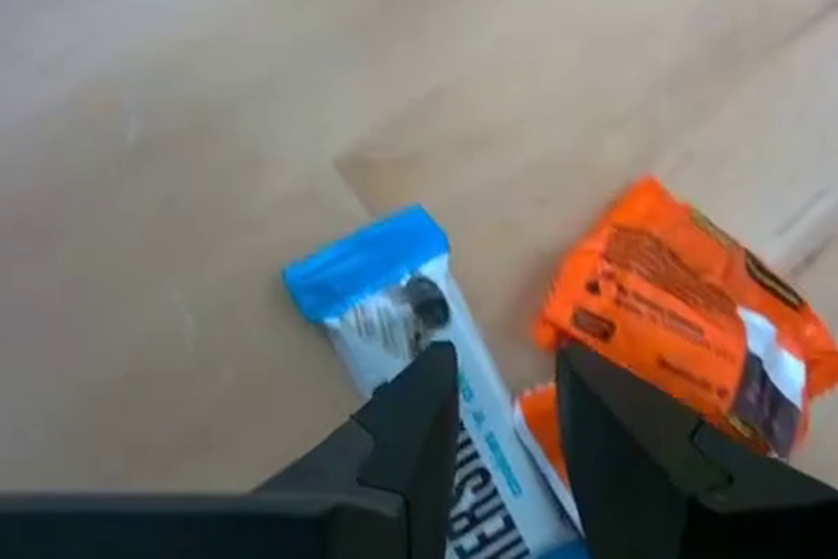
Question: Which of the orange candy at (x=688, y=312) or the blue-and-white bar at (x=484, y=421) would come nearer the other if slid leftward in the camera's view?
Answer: the orange candy

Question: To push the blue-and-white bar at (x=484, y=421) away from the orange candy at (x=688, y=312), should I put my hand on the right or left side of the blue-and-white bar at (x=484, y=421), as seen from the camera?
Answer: right

